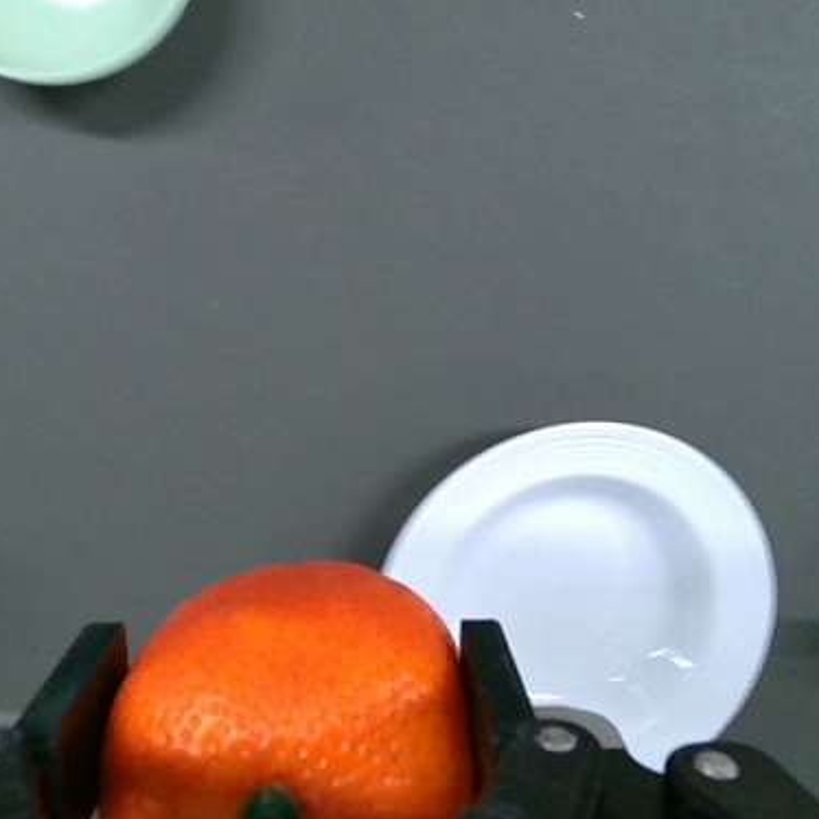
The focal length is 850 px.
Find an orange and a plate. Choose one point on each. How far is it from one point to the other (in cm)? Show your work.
Orange: pixel (285, 739), depth ≈ 12.2 cm
Plate: pixel (612, 546), depth ≈ 47.5 cm
Offset in the image plane ≈ 16.3 cm
Depth offset = 47.5 − 12.2 = 35.3 cm
Distance = √(offset in the image plane² + depth offset²) = √(16.3² + 35.3²) = 38.9 cm
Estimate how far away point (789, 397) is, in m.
0.484
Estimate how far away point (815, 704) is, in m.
0.521
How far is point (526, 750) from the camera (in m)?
0.111
